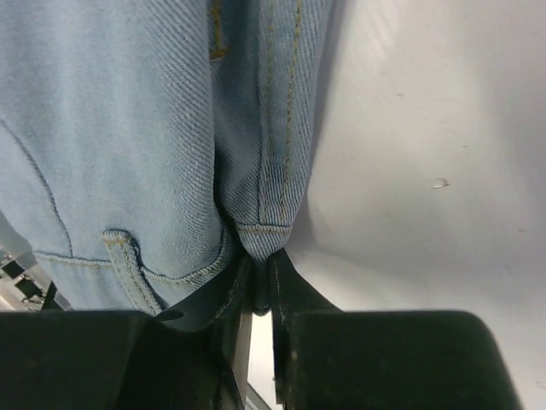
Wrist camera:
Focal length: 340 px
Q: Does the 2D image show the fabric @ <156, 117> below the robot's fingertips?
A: no
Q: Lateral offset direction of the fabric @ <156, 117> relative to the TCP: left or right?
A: left
